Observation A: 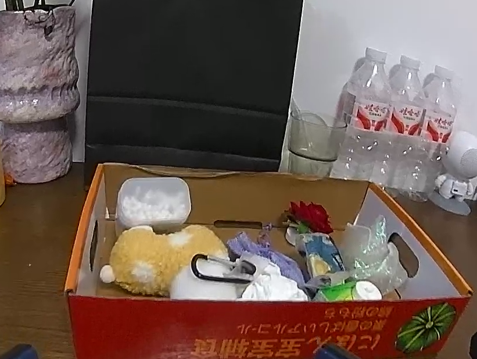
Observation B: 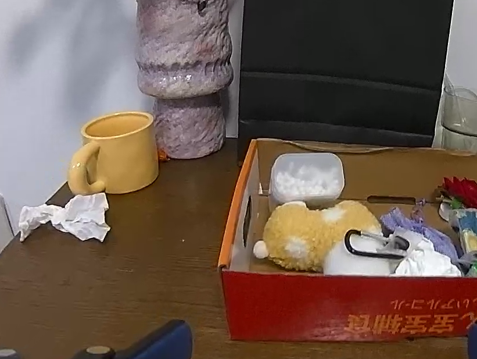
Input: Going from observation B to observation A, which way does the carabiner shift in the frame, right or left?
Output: left
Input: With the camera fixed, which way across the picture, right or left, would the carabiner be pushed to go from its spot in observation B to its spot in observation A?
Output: left
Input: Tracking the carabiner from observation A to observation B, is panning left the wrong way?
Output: yes
